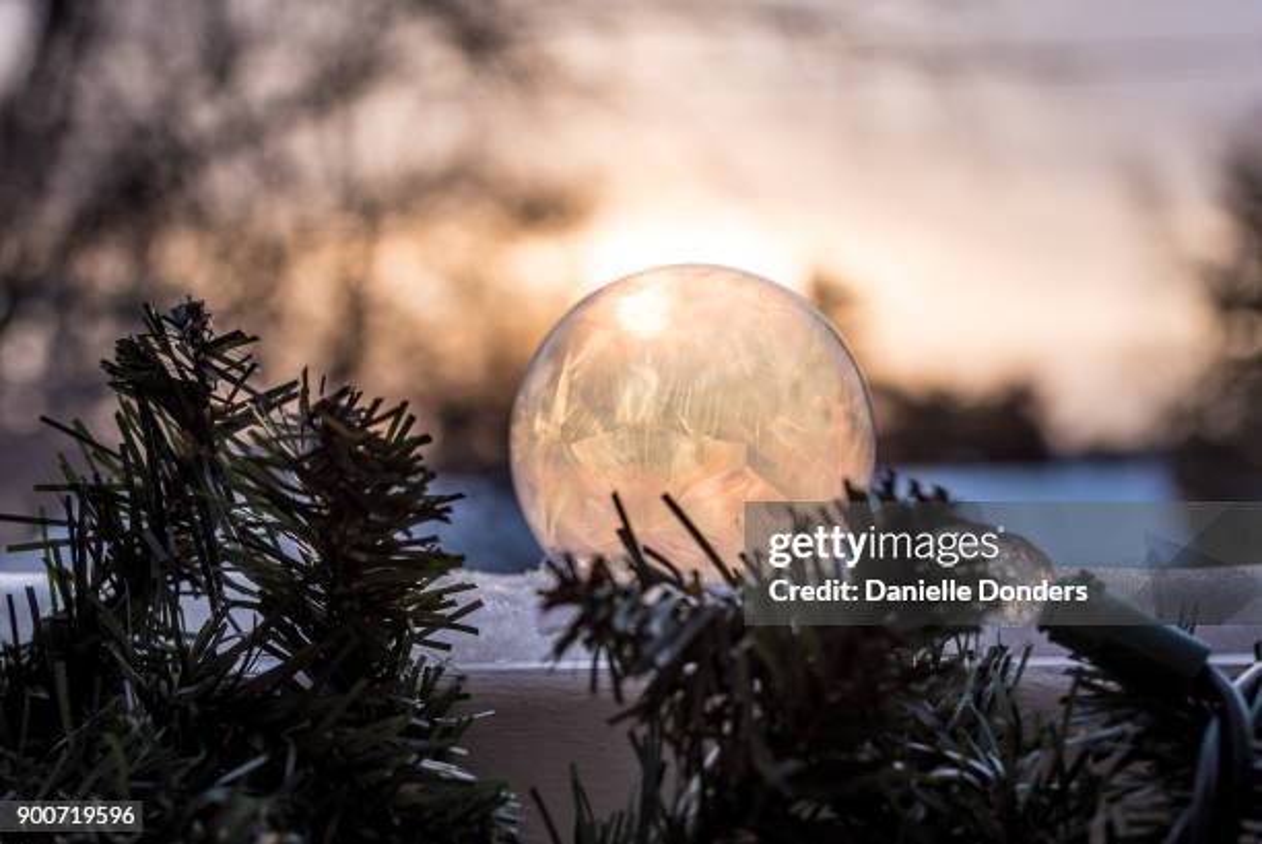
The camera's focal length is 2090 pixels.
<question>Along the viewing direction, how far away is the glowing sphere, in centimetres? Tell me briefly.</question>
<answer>The glowing sphere is at a depth of 54.8 cm.</answer>
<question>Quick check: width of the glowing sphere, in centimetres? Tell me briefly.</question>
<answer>The real width of the glowing sphere is roughly 9.2 cm.</answer>
